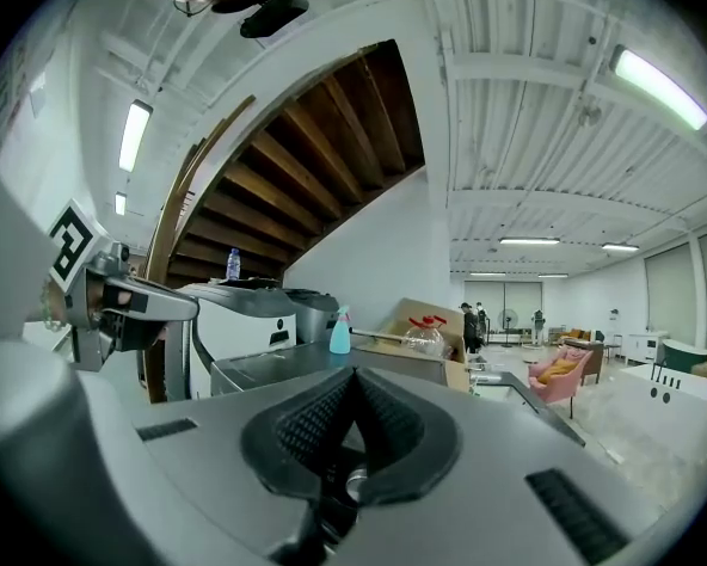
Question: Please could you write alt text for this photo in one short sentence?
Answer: Wide-angle view past a gripper's dark jaws towards a spray bottle, an open box and a staircase in a large white room.

Question: What depth does the camera see the wooden stair underside at x=320, y=160 at?
Answer: The camera is 1.24 m from the wooden stair underside at x=320, y=160.

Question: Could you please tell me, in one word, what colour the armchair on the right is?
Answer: Pink

Question: What depth does the camera see the spot at pixel x=312, y=204 at?
Answer: The spot at pixel x=312, y=204 sits about 1.66 m away.

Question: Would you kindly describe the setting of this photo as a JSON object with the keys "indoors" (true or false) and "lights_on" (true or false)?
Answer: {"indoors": true, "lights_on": true}

Question: As seen in the photo, which lies farther from the camera: the turquoise spray bottle at x=340, y=332 or the spot at pixel x=411, y=251?
Answer: My answer is the spot at pixel x=411, y=251.

